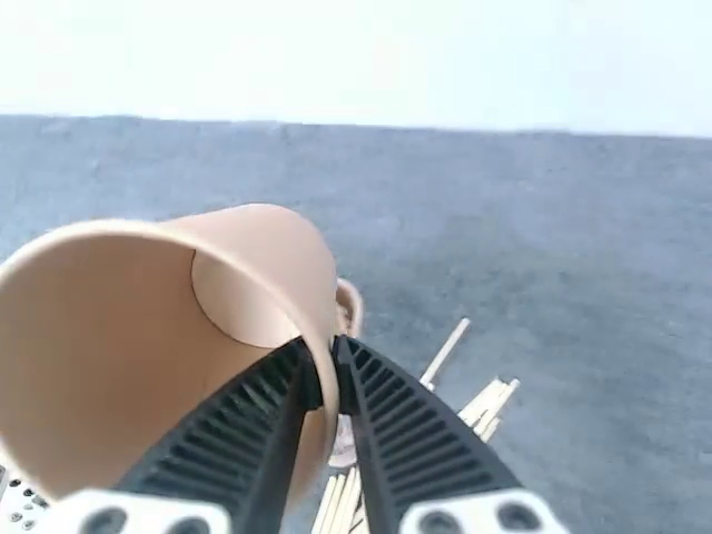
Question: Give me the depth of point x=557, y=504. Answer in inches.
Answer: 13.1 inches.

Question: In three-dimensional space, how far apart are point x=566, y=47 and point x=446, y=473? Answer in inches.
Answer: 15.7 inches.

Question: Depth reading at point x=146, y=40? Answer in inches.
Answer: 17.1 inches.

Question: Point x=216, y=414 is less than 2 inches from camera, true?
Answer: No.

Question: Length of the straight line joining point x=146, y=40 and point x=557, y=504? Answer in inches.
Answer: 19.1 inches.

